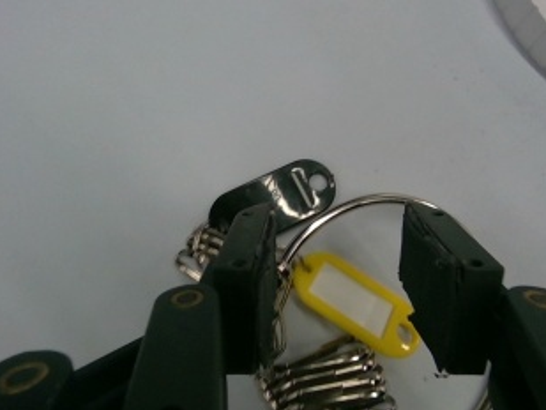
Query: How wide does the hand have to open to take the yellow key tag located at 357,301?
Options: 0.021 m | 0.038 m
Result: 0.021 m
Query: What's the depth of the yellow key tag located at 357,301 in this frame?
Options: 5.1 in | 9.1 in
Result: 5.1 in
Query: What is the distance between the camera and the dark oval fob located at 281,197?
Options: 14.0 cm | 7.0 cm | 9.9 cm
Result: 14.0 cm
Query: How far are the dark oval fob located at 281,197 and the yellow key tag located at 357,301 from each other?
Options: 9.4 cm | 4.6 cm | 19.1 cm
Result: 4.6 cm
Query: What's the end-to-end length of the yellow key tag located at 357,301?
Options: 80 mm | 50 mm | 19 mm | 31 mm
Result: 50 mm
